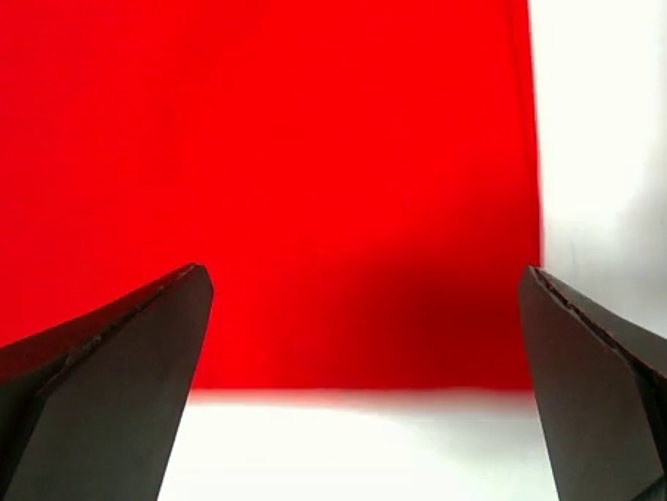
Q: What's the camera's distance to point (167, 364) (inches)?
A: approximately 5.0 in
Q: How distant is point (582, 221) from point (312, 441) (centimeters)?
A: approximately 16.3 cm
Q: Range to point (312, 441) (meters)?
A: approximately 0.286 m
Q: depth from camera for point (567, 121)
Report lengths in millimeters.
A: approximately 228 mm
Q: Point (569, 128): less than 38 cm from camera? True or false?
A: true
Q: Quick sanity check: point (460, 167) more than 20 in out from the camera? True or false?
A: false
